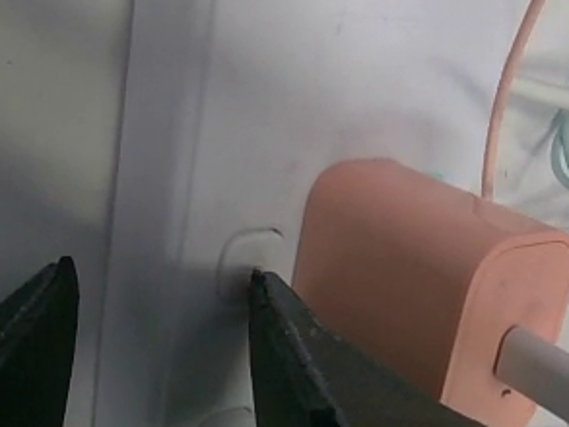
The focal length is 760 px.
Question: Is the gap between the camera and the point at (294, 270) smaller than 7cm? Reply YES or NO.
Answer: NO

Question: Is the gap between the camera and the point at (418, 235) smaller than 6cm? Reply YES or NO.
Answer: NO

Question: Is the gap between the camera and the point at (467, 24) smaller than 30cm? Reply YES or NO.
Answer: YES

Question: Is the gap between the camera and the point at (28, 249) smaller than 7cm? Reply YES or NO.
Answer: NO

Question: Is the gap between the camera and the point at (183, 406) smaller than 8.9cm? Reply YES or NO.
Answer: NO

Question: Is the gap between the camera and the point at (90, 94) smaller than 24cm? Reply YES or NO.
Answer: YES

